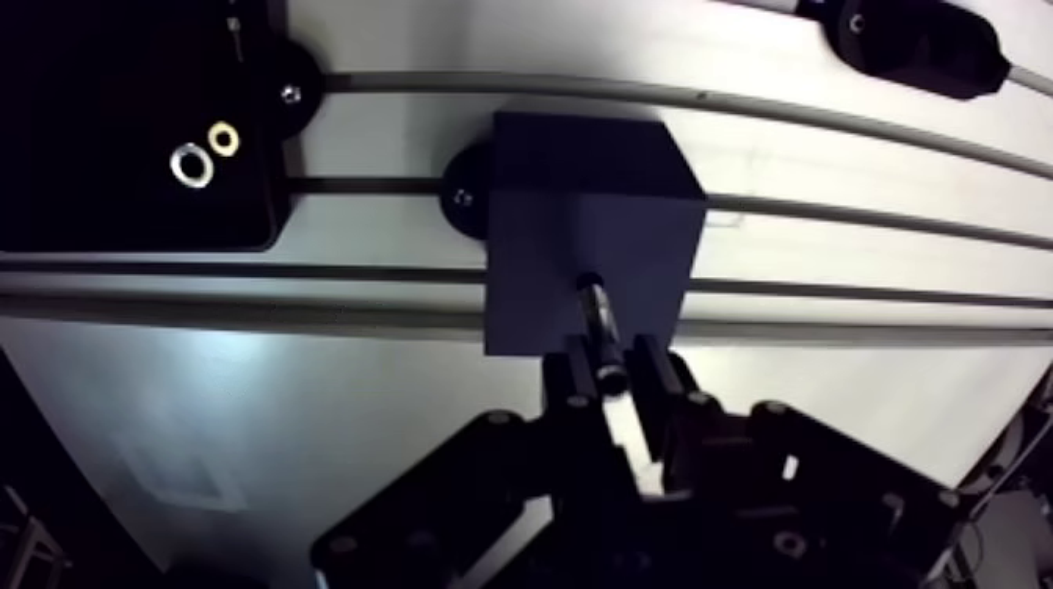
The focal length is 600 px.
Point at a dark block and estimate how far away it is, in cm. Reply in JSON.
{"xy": [597, 196], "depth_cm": 19.3}
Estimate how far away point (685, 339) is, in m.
0.316
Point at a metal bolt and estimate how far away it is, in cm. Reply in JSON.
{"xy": [290, 91], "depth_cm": 22.4}
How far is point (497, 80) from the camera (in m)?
0.244
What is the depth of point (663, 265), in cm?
20.9
